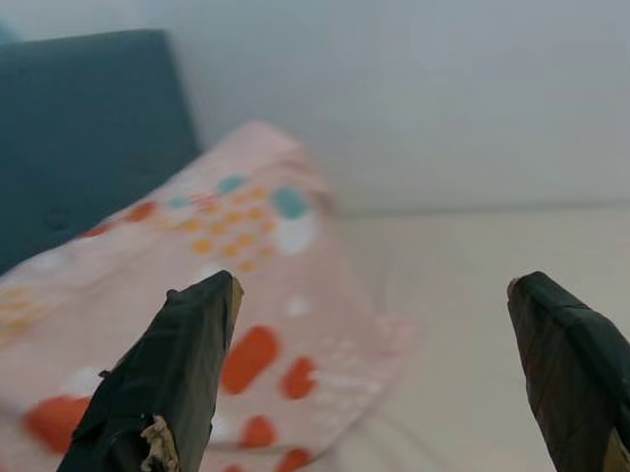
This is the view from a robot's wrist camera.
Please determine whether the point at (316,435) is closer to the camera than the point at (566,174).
yes
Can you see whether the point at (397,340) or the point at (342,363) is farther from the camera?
point at (397,340)
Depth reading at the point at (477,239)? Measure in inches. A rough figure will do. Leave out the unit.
33
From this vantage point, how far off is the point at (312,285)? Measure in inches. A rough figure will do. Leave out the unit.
20
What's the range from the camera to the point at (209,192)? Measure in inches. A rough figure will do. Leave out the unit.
18
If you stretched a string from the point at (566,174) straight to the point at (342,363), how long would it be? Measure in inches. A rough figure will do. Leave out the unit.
24
